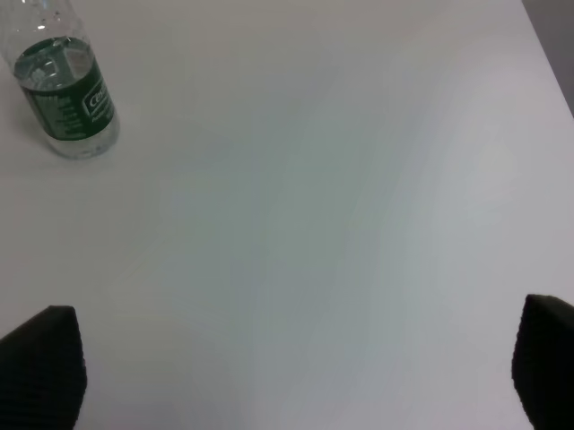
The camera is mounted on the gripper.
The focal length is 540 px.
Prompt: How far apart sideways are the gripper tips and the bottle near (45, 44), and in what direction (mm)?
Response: 165 mm to the left

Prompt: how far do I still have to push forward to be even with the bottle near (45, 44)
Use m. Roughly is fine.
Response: 0.29 m

